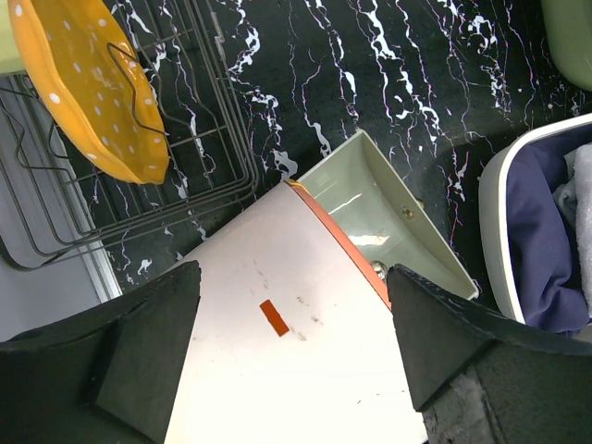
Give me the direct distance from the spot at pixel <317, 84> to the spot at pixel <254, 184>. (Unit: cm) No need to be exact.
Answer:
14 centimeters
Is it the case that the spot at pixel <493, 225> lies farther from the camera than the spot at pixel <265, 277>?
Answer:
yes
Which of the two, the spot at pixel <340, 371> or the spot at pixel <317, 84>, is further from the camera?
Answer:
the spot at pixel <317, 84>
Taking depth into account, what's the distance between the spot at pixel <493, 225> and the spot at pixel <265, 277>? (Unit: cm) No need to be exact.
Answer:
31 centimeters
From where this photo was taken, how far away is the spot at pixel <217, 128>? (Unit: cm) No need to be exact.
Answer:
41 centimeters
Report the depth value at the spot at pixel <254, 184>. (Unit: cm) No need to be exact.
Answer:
44 centimeters
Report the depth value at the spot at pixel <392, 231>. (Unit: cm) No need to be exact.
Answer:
44 centimeters
